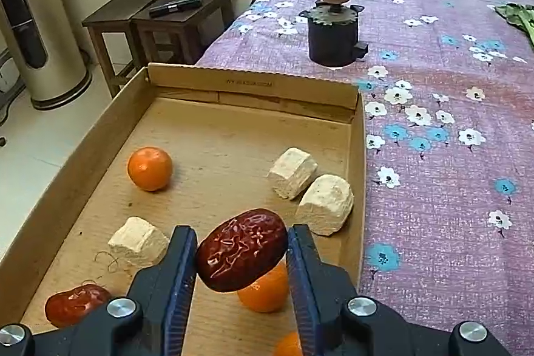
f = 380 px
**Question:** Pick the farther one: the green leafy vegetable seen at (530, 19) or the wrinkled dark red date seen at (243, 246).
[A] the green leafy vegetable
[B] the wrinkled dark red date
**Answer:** [A]

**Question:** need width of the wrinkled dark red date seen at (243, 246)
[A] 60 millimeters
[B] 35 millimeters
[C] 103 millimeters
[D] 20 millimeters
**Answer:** [D]

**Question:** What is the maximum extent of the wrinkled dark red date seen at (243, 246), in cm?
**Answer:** 3.1 centimeters

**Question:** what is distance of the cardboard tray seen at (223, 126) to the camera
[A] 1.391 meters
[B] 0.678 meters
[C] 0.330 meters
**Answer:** [C]

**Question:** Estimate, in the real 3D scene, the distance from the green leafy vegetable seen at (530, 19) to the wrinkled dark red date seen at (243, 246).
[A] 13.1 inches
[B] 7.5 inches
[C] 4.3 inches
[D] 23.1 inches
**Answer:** [D]

